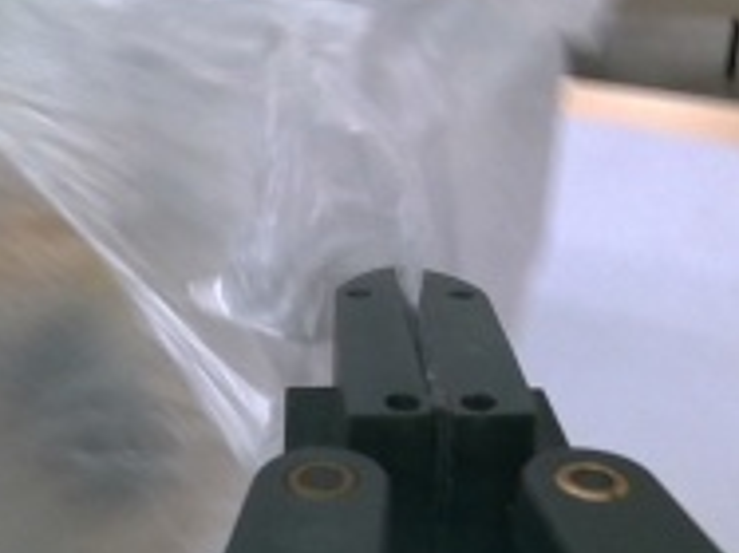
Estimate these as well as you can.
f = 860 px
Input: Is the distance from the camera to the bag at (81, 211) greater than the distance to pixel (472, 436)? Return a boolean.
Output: True
